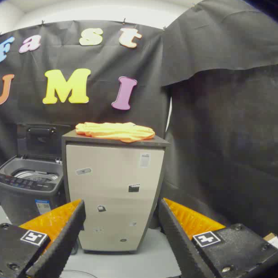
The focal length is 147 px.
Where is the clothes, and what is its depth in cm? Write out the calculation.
Position in the image: (115, 131)
Edge pixels: (75, 132), (155, 132)
Span in pixels = 155 - 75 = 80 px
Real span ≈ 29.5 cm
Distance from the camera = focal length · real span / span in pixels = 147 · 29.5 / 80 = 54.2 cm
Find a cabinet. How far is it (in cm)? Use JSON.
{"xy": [115, 192], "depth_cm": 49.9}
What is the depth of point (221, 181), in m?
0.556
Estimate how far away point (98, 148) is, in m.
0.463
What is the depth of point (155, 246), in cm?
78.9
